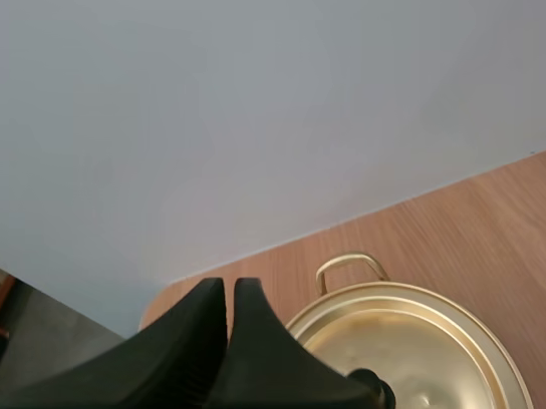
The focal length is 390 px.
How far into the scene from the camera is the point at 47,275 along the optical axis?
1.603 ft

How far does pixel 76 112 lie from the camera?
32.9cm

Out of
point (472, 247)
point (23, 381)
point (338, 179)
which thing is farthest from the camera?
point (23, 381)

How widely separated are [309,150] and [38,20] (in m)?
0.24

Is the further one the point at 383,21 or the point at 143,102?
the point at 143,102

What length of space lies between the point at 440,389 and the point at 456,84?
0.799ft

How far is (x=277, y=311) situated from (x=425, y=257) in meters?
0.16

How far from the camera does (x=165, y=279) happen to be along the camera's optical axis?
509 mm

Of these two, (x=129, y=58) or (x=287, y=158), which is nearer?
(x=129, y=58)

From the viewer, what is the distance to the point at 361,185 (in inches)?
16.19

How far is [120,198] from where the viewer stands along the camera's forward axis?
0.40 metres

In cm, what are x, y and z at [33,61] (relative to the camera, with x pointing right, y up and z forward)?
(-18.4, 11.0, 29.4)

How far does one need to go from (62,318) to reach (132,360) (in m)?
2.02

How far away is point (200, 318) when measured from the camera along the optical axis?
93mm

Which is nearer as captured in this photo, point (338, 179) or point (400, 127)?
point (400, 127)

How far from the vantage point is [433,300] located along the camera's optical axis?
0.27 meters

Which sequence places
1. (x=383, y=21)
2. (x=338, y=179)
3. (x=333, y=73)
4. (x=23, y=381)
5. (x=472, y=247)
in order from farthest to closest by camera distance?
(x=23, y=381)
(x=338, y=179)
(x=472, y=247)
(x=333, y=73)
(x=383, y=21)

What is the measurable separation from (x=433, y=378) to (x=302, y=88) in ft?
0.77

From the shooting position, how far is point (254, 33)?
0.29m

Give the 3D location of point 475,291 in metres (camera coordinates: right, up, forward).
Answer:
(0.171, -0.074, 0.330)

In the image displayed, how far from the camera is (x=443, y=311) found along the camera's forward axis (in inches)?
10.14

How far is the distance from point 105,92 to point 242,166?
0.14 meters

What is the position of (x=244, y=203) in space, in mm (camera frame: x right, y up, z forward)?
(-31, 1, 420)
